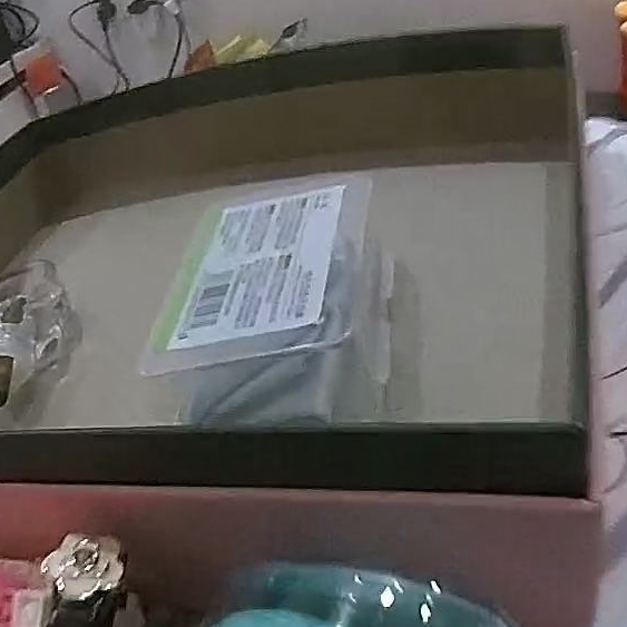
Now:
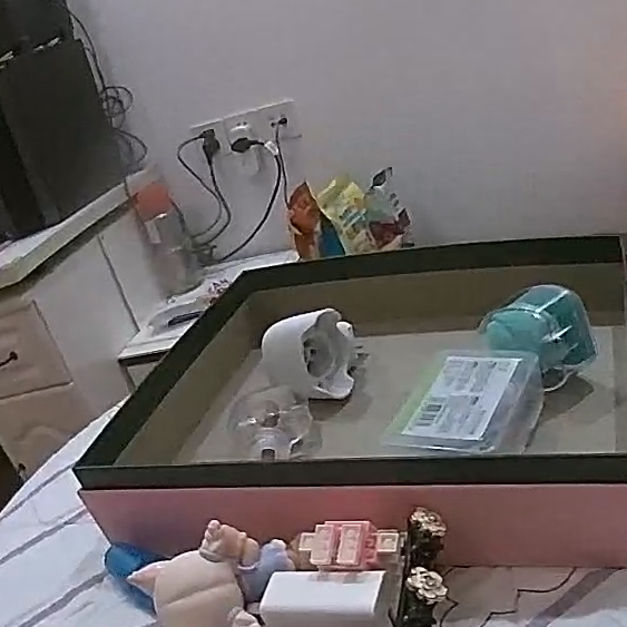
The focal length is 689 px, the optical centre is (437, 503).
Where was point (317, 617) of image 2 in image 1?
out of view
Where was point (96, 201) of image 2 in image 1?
out of view
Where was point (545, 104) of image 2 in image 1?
out of view
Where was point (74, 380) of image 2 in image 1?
out of view
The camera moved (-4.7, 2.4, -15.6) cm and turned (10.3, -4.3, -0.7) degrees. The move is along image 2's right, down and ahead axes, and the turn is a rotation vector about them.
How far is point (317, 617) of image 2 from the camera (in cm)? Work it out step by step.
Same point in image 1: out of view, so can't triangulate
Depth by eye ~ 25.3 cm
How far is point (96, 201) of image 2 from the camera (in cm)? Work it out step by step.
Same point in image 1: out of view, so can't triangulate
Depth by eye ~ 117.6 cm
